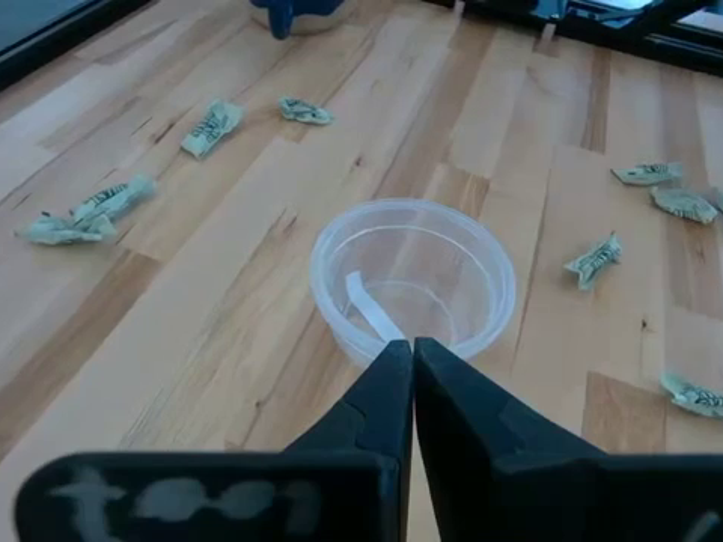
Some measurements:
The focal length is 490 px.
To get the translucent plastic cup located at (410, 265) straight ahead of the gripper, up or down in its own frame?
In the gripper's frame, the vertical direction toward the translucent plastic cup located at (410, 265) is down.
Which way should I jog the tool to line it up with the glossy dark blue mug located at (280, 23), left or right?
With respect to the fingers, the glossy dark blue mug located at (280, 23) is located on the left.
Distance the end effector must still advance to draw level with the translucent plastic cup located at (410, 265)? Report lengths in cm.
Ignoring sideways offset, the translucent plastic cup located at (410, 265) is ahead of the fingertips along the approach axis by 20 cm.
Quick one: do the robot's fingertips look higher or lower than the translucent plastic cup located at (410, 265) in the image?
The robot's fingertips are lower in the image.
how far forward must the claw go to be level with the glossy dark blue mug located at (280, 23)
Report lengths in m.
Depth-wise, along the approach, the glossy dark blue mug located at (280, 23) lies in front of the fingers by 0.40 m.
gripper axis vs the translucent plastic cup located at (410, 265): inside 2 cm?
nope
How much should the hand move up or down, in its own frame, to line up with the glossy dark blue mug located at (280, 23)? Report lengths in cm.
The gripper's vertical error to the glossy dark blue mug located at (280, 23), expressed in its own frame, is 12 cm up.
